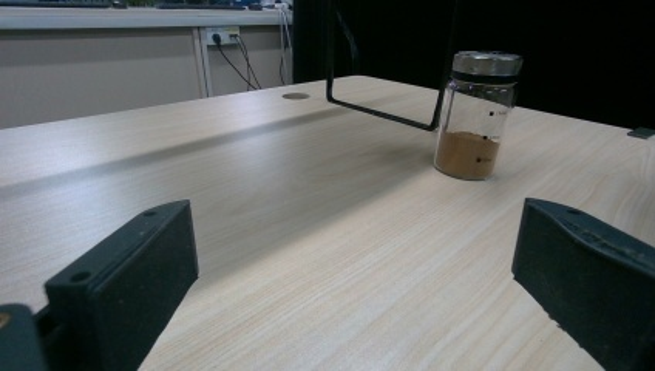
<question>At what distance from the camera does the point at x=44, y=144 appear, in centimetres? Round it. Digits only.</question>
<answer>37</answer>
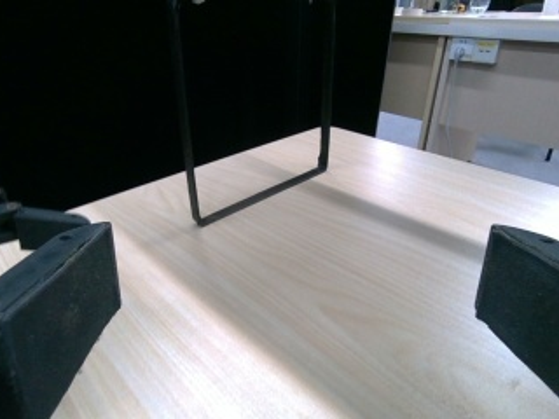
<question>At what distance from the camera does the point at x=486, y=39 appear, in centimetres? Round it. Digits only.</question>
<answer>144</answer>
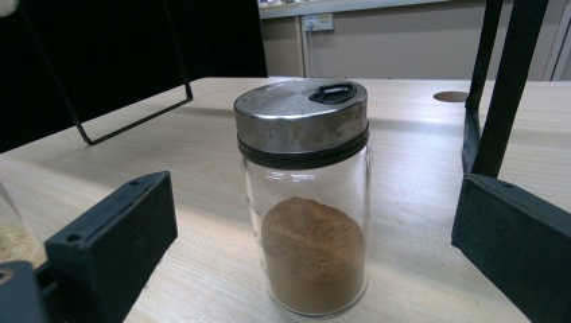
<question>At what distance from the camera does the point at x=313, y=276 appear, in centimetres? Round it. Digits only.</question>
<answer>14</answer>
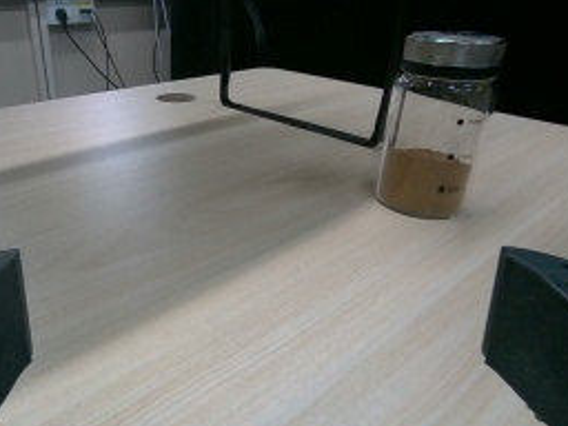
<question>At what distance from the camera does the point at x=276, y=296 appear, in centimetres? Round it. Digits only.</question>
<answer>24</answer>
